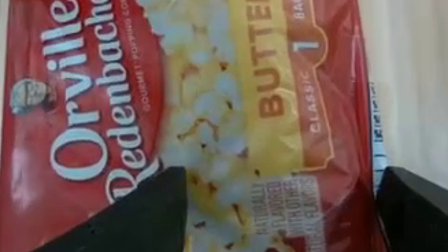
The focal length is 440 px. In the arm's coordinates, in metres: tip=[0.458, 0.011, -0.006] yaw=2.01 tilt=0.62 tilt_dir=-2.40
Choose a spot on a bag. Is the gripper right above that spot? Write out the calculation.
Bag: pixel (186, 110)
Where the gripper would land: (286, 186)
Error right in the picture ≈ -0.023 m
Error up in the picture ≈ 0.019 m
Picture right, in the arm's axes = (cos(yaw), sin(yaw)) = (cos(2.01), sin(2.01)) = (-0.425, 0.905)
Picture up, in the arm's axes = (-sin(yaw), cos(yaw)) = (-0.905, -0.425)
Move = error right · picture right + error up · picture up = -0.023 · (-0.425, 0.905) + 0.019 · (-0.905, -0.425) = (-0.007, -0.029) m
Goal = tip + move = (0.458, 0.011) + (-0.007, -0.029) = (0.451, -0.018) m
Distance to move = √((-0.007)² + (-0.029)²) = 0.030 m
Lined up (within 0.02 m)? 0.030 ≥ 0.02, so no
